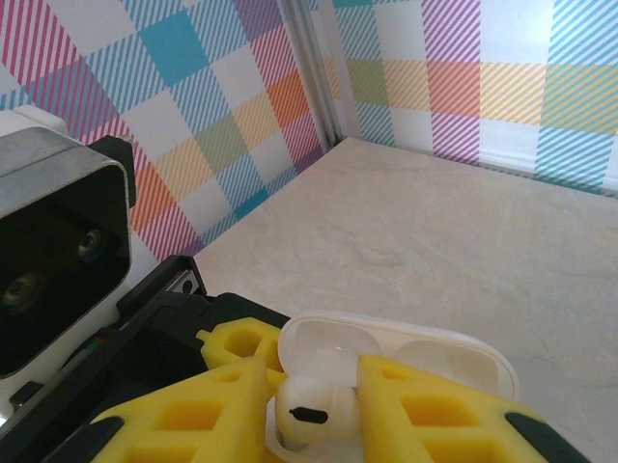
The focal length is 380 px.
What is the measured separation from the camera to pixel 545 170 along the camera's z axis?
1.842 feet

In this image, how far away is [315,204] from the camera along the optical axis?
26.78 inches

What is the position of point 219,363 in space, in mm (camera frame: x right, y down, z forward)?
(-25, 38, 110)

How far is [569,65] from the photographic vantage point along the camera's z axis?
460mm

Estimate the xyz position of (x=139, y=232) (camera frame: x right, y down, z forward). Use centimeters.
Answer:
(-28.6, 0.0, 65.6)

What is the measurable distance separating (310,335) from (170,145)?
0.609m

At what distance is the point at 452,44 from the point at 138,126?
49.2cm

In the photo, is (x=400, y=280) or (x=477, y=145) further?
(x=477, y=145)

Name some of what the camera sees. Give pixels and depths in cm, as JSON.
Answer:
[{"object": "white earbud", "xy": [311, 409], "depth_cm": 8.5}]

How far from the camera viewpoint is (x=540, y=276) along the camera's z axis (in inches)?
17.53

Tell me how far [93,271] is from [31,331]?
0.69 inches

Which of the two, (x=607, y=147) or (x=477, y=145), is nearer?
(x=607, y=147)

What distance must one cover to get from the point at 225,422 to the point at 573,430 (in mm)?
390

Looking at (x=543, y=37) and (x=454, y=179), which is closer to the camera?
(x=543, y=37)

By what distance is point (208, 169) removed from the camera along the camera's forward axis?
703 millimetres

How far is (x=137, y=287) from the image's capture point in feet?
0.451

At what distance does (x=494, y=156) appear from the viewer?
0.610 meters

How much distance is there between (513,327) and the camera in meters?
0.410
